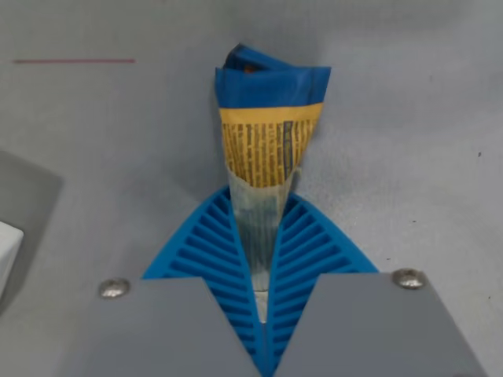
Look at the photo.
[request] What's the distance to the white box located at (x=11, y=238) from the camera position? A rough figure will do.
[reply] 8 inches
